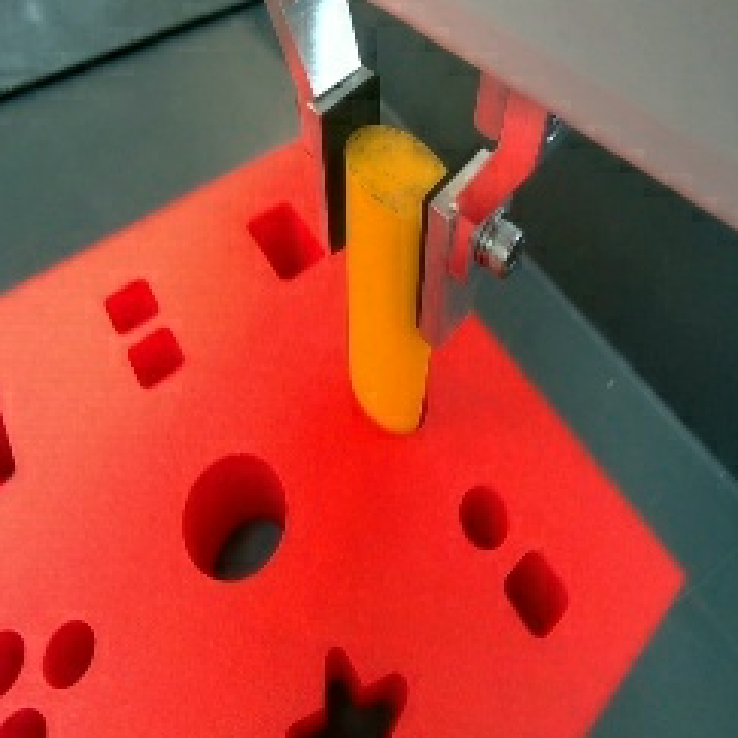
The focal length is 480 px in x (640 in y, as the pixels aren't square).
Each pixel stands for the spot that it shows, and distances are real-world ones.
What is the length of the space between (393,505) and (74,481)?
11.3cm

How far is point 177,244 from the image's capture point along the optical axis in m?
0.216

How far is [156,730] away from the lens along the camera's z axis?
13.5 cm

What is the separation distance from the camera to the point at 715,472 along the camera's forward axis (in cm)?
24.2

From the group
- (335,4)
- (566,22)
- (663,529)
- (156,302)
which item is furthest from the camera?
(663,529)

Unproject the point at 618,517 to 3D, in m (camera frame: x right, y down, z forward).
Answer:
(0.092, 0.041, 0.174)

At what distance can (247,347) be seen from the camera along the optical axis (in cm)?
19.5

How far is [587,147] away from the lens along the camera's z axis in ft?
0.839

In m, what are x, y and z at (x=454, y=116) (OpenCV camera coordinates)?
(0.055, -0.123, 0.308)

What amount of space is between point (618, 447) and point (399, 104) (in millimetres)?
223

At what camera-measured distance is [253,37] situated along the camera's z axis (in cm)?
38.2

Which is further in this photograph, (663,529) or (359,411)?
(663,529)

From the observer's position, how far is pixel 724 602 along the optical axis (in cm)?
21.3

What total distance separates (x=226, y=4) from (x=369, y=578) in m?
0.383

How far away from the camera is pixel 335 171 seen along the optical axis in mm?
135

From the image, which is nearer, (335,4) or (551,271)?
(335,4)

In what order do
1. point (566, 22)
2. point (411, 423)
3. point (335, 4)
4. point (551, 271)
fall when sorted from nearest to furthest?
point (566, 22) < point (335, 4) < point (411, 423) < point (551, 271)

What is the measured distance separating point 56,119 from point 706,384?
41.9 centimetres

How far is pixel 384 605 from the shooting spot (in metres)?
0.155

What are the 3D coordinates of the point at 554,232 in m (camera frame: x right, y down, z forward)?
(0.110, -0.061, 0.281)

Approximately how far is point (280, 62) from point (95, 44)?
137 mm

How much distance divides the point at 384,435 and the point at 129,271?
12.6 cm

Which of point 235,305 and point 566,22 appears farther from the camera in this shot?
point 235,305
